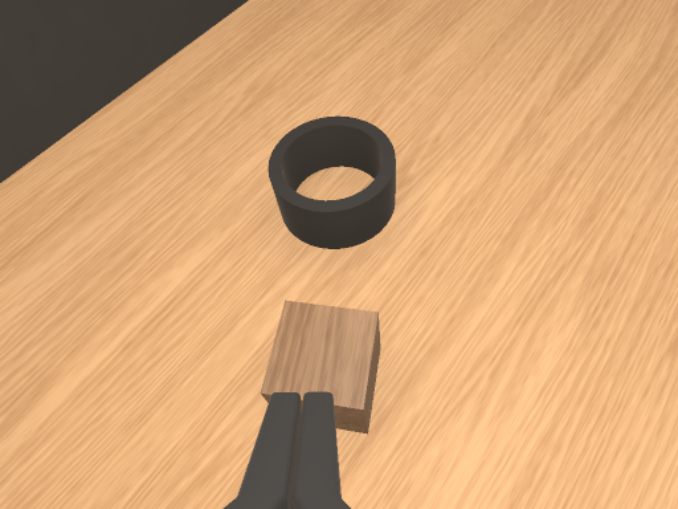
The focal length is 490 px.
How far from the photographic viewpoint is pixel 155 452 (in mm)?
311

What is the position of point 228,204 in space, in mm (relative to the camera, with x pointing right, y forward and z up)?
(-95, 416, 42)

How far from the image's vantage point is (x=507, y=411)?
304 millimetres

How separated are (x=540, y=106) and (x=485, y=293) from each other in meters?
0.204

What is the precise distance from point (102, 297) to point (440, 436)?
0.270 meters

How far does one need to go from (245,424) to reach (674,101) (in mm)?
449

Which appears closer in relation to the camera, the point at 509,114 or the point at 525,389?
the point at 525,389

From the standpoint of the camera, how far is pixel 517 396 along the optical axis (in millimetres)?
308

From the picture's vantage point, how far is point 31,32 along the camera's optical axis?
0.624 metres

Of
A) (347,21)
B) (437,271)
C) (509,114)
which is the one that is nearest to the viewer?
(437,271)

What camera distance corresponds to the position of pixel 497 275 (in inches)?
14.00

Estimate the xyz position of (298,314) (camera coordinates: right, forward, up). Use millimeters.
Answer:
(-24, 290, -36)

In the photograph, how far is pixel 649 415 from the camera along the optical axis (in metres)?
0.295

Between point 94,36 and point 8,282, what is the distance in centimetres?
45.3

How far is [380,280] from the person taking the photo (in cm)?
36.2

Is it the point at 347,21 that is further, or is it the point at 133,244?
the point at 347,21

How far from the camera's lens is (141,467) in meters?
0.307
